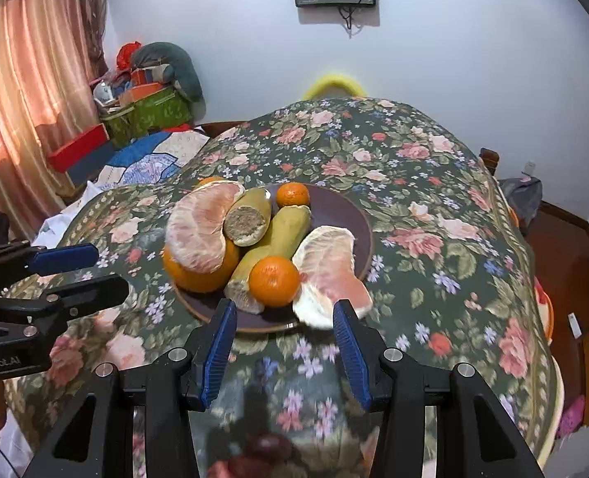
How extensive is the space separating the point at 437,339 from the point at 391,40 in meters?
1.351

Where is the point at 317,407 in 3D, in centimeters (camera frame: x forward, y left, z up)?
(13.7, -1.6, -10.8)

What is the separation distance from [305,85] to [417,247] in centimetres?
133.0

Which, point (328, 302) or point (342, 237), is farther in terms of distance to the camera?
point (342, 237)

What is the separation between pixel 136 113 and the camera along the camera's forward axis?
1153 millimetres

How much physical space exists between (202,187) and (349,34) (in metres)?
1.295

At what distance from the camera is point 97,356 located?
6.28 inches

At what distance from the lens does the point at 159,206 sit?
31.8cm

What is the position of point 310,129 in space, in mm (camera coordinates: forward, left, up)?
(497, -35, 229)

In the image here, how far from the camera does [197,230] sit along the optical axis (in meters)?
0.172

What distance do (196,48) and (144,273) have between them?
1.642 metres

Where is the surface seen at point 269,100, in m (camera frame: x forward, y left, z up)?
(1.369, 0.139, 0.831)

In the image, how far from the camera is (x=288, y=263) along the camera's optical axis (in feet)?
0.544

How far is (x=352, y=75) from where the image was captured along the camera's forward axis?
1.122 metres

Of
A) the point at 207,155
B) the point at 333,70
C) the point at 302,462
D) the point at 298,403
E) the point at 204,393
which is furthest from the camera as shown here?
the point at 333,70

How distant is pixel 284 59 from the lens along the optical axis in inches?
45.42

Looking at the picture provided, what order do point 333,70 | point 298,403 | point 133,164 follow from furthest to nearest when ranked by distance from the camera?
point 333,70 → point 133,164 → point 298,403

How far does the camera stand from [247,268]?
18.5 cm

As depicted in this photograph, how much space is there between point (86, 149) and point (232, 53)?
98.2cm

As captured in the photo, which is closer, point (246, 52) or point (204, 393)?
point (204, 393)

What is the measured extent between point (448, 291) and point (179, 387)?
0.219m

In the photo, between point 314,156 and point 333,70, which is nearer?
point 314,156

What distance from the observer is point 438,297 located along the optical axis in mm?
192
